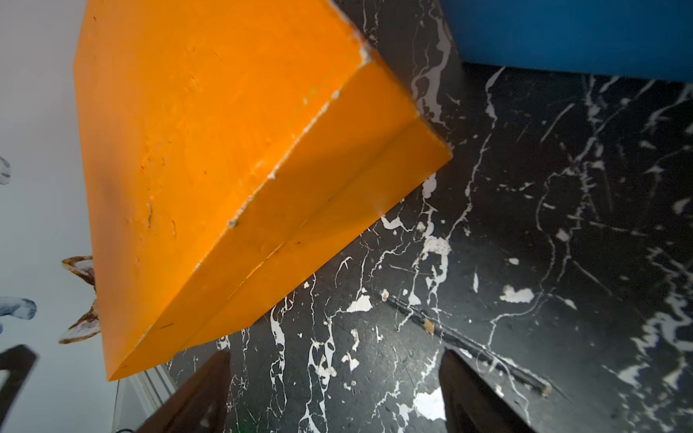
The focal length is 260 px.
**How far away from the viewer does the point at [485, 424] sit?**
It's roughly 72 mm from the lens.

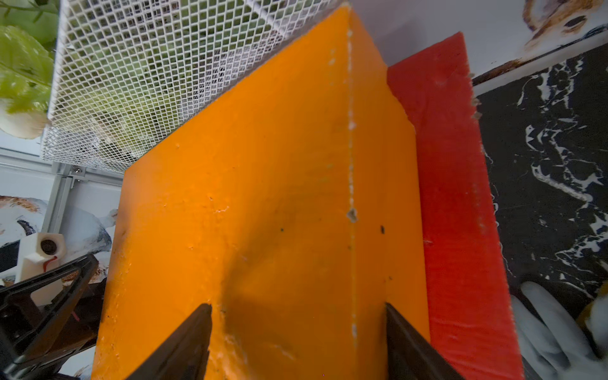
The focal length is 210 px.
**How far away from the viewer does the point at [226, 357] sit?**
It's roughly 96 mm from the lens.

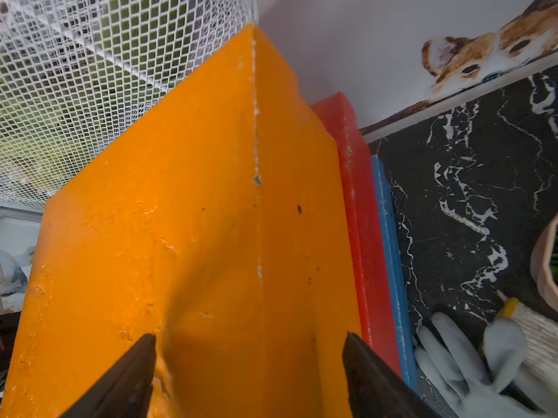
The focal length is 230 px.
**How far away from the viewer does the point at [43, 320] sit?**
It's roughly 173 mm from the lens.

